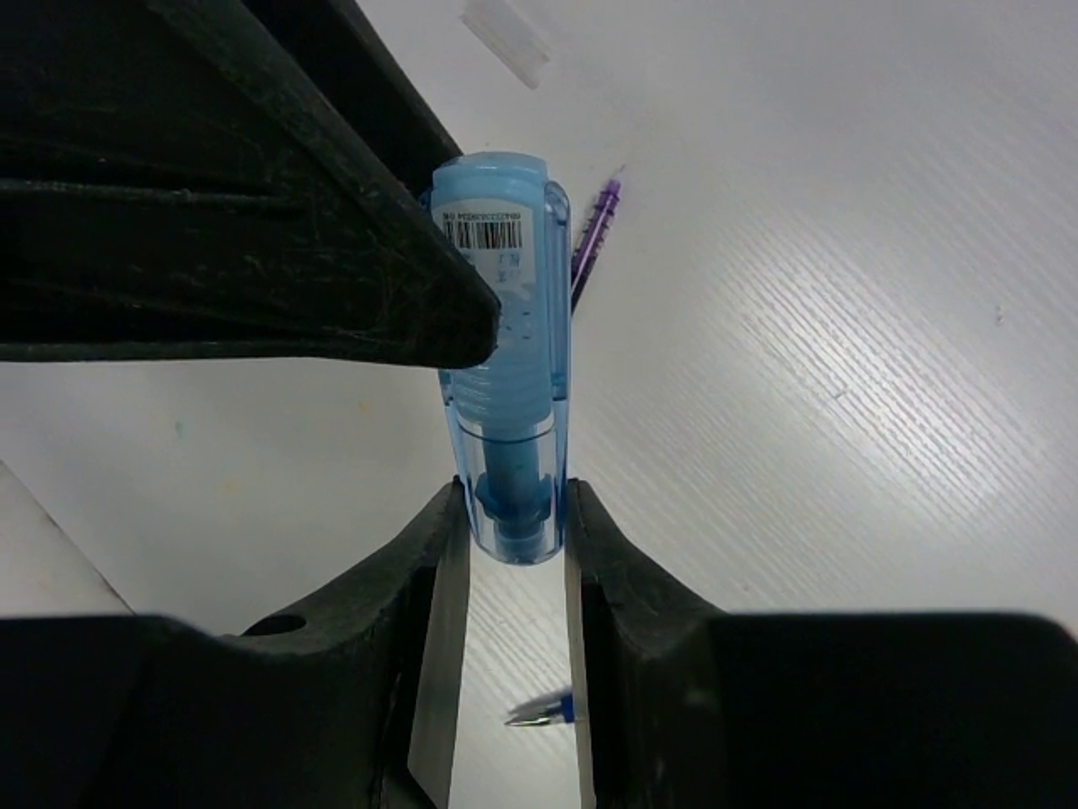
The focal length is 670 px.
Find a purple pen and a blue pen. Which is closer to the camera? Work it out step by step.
Purple pen: at (585, 253), depth ≈ 26.8 cm
Blue pen: at (499, 209), depth ≈ 11.3 cm
Comparison: 11.3 < 26.8
Answer: blue pen
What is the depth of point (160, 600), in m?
0.297
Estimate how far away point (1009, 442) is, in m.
0.252
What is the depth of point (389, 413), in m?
0.283
